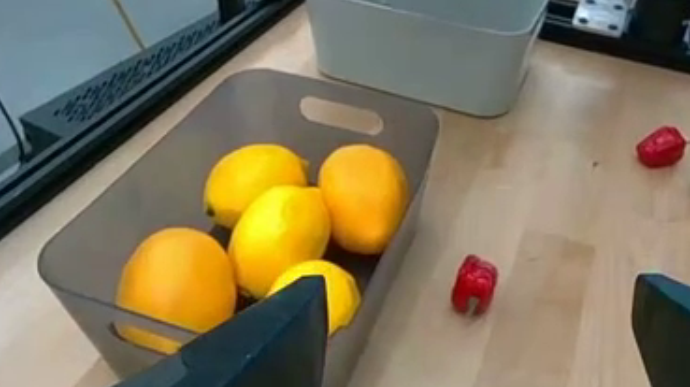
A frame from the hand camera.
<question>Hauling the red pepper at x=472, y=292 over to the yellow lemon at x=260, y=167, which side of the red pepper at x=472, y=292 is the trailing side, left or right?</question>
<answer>Right.</answer>
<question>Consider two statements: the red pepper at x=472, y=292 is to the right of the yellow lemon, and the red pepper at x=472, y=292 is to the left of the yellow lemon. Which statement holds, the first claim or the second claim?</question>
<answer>The first claim.</answer>
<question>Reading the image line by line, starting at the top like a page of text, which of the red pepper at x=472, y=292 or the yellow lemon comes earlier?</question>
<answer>The yellow lemon.</answer>
